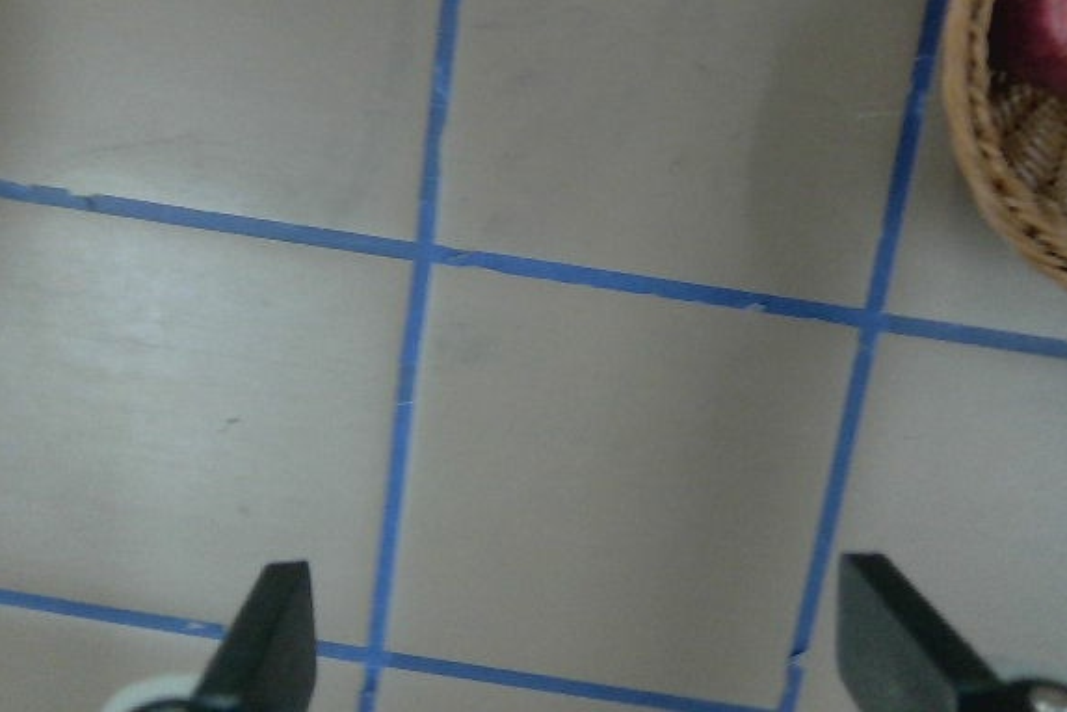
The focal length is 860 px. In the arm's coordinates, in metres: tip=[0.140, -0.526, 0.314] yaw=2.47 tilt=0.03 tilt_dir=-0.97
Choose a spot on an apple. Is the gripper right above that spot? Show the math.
Apple: pixel (1045, 10)
Spot straight below the gripper: (548, 318)
Error right in the picture: about 0.225 m
Error up in the picture: about 0.146 m
Picture right, in the arm's axes = (cos(yaw), sin(yaw)) = (cos(2.47), sin(2.47)) = (-0.783, 0.622)
Picture up, in the arm's axes = (-sin(yaw), cos(yaw)) = (-0.622, -0.783)
Move = error right * picture right + error up * picture up = 0.225 * (-0.783, 0.622) + 0.146 * (-0.622, -0.783) = (-0.267, 0.026) m
Target = tip + move = (0.140, -0.526) + (-0.267, 0.026) = (-0.127, -0.500) m
Distance to move = sqrt((-0.267)^2 + 0.026^2) = 0.268 m
Lined up (within 0.02 m)? 0.268 >= 0.02, so no
